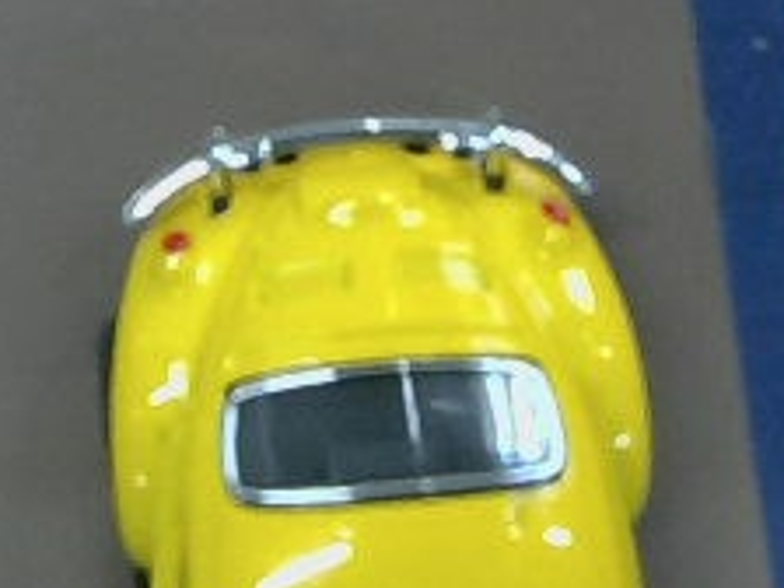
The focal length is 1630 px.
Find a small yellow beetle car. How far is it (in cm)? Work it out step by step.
Pixel: (383, 418)
Edges: (129, 549), (633, 542)
Apparent size = √((633 - 129)² + (549 - 542)²) = 504 px
True size ≈ 4.2 cm
Depth = focal length · true size / apparent size = 1630 · 4.2 / 504 = 13.6 cm
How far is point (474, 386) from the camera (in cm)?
12.8
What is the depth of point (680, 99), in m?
0.159
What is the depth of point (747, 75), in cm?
15.9
